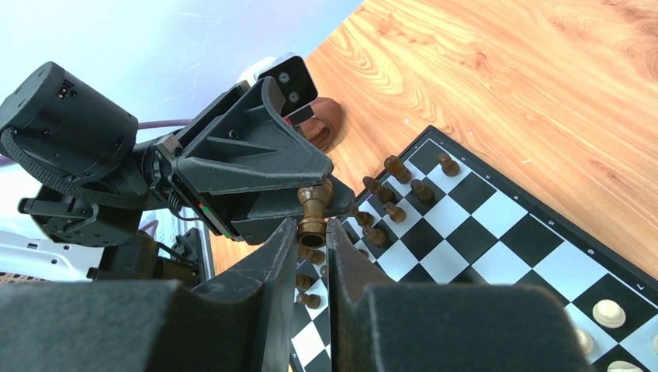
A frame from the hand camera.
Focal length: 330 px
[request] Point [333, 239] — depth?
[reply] 11.4 centimetres.
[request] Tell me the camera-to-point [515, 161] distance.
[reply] 31.2 centimetres.
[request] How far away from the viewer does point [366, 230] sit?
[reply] 32.8 centimetres.
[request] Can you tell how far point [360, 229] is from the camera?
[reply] 36.3 centimetres.
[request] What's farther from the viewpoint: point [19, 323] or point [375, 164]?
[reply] Point [375, 164].
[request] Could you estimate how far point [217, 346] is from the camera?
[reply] 4.7 centimetres.
